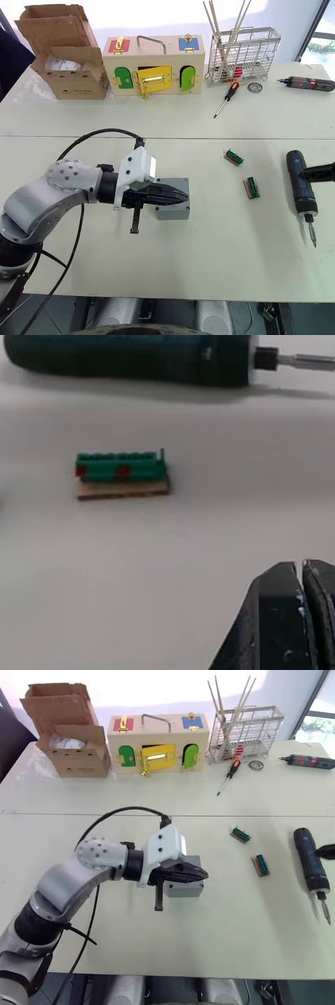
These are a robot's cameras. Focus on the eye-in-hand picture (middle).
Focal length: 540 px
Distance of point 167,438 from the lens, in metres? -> about 0.328 m
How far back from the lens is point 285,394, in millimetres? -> about 354 mm
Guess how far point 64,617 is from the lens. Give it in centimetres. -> about 24.6 cm
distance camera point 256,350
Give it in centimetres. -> about 34.9 cm
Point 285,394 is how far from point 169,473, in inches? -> about 4.1 in
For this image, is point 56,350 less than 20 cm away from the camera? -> no
